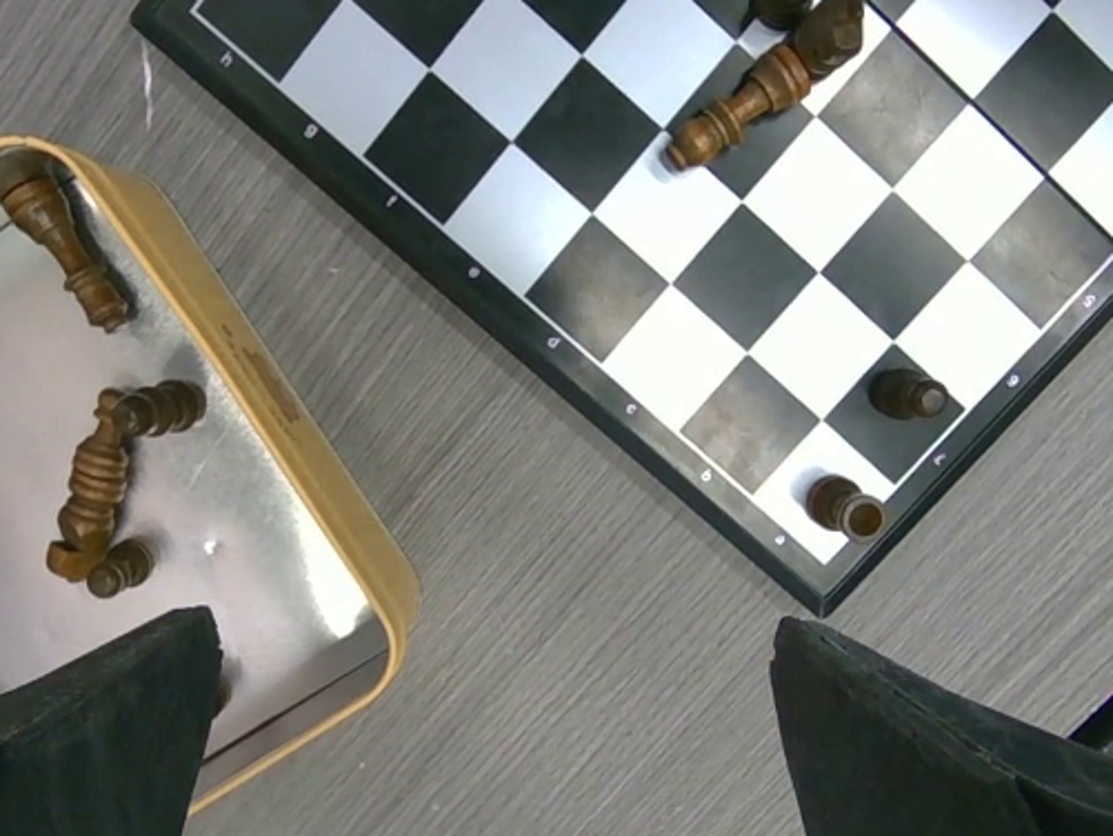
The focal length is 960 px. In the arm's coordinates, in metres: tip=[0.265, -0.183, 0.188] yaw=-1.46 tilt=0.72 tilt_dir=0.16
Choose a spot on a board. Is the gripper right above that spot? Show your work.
Board: pixel (936, 219)
Where the gripper would land: (519, 488)
Error right in the picture ≈ 0.125 m
Error up in the picture ≈ 0.085 m
Picture right, in the arm's axes = (cos(yaw), sin(yaw)) = (cos(-1.46), sin(-1.46)) = (0.111, -0.994)
Picture up, in the arm's axes = (-sin(yaw), cos(yaw)) = (0.994, 0.111)
Move = error right · picture right + error up · picture up = 0.125 · (0.111, -0.994) + 0.085 · (0.994, 0.111) = (0.098, -0.115) m
Goal = tip + move = (0.265, -0.183) + (0.098, -0.115) = (0.363, -0.298) m
Length of the move = √(0.098² + (-0.115)²) = 0.151 m
Lined up (within 0.02 m)? 0.151 ≥ 0.02, so no
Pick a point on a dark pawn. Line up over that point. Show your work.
Dark pawn: pixel (905, 396)
Where the gripper would land: (519, 488)
Error right in the picture ≈ 0.115 m
Error up in the picture ≈ 0.031 m
Picture right, in the arm's axes = (cos(yaw), sin(yaw)) = (cos(-1.46), sin(-1.46)) = (0.111, -0.994)
Picture up, in the arm's axes = (-sin(yaw), cos(yaw)) = (0.994, 0.111)
Move = error right · picture right + error up · picture up = 0.115 · (0.111, -0.994) + 0.031 · (0.994, 0.111) = (0.044, -0.111) m
Goal = tip + move = (0.265, -0.183) + (0.044, -0.111) = (0.309, -0.294) m
Length of the move = √(0.044² + (-0.111)²) = 0.119 m
Lined up before the move (within 0.02 m)? 0.119 ≥ 0.02, so no
